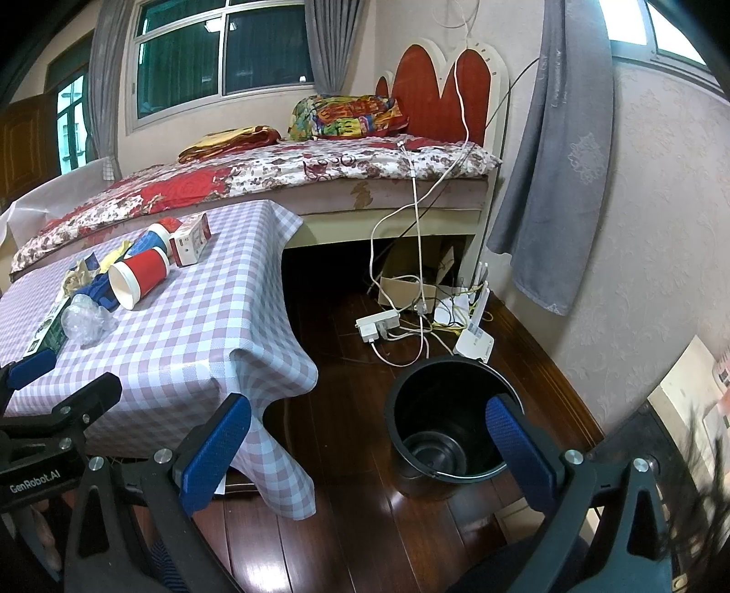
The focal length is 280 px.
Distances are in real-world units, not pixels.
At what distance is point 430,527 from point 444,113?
135.4 centimetres

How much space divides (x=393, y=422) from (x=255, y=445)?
0.217 meters

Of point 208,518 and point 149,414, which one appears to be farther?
point 208,518

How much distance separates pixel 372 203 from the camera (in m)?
0.747

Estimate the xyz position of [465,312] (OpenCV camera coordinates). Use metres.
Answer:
(0.339, -0.010, 0.940)

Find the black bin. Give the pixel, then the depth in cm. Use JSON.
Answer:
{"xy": [450, 424], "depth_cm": 58.9}

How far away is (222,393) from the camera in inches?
8.89

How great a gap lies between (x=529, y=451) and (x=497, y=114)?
965 millimetres

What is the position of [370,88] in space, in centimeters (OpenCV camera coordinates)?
(1.8, -181.3, 170.1)

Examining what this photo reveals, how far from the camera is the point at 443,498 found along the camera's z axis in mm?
489

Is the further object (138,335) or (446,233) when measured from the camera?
(446,233)

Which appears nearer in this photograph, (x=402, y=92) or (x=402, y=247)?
(x=402, y=247)

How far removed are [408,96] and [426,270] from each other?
3.182ft

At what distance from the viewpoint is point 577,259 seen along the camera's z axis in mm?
431

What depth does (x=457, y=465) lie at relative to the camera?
539 millimetres

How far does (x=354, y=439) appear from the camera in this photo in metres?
0.611

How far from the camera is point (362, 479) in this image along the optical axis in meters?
0.534

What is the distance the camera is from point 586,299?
21.96 inches
